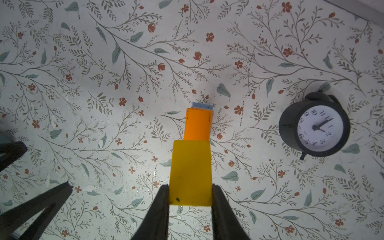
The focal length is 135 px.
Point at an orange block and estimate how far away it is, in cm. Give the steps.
Pixel: (198, 124)
Edge pixels: (185, 123), (211, 125)
Span in the image = √((211 − 185)² + (125 − 123)²) = 26 px
Physical span ≈ 2.9 cm
Depth = focal length × physical span / span in the image = 135 × 2.9 / 26 = 15.1 cm
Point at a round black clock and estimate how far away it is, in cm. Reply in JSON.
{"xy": [314, 126], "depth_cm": 22.3}
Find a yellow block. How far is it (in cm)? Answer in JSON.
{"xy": [190, 174], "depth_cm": 9.7}
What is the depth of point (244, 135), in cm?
26.4
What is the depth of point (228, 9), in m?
0.254
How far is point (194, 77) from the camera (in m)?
0.266
